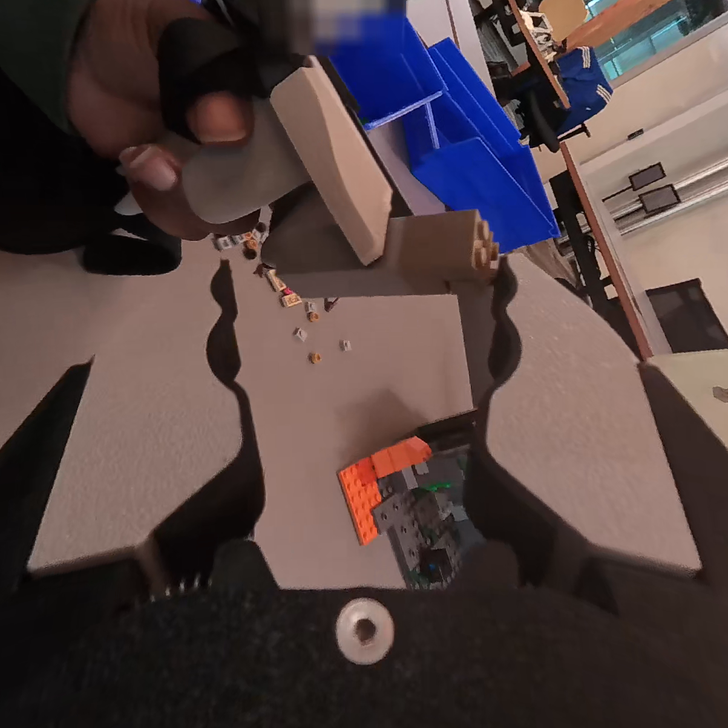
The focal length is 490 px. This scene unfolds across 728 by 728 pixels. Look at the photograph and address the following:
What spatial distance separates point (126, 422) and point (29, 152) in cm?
20.8

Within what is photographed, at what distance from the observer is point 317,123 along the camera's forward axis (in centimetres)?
12.0

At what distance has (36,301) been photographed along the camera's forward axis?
218mm

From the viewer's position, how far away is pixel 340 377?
0.376 m

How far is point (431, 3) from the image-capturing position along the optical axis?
80.9 cm

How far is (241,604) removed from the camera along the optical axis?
0.056 meters

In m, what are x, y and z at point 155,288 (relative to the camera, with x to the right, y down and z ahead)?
(-0.117, -0.045, 0.268)

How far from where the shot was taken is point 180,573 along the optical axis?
2.84 inches

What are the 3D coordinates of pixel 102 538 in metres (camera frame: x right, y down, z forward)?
(-0.033, 0.021, 0.066)

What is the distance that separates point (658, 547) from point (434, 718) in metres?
0.035

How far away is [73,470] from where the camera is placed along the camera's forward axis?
0.240 ft

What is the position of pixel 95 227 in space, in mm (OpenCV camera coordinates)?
(-135, -71, 237)

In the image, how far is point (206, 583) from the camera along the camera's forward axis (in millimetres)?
76

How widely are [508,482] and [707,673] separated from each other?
27mm

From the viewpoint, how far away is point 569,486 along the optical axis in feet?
0.235
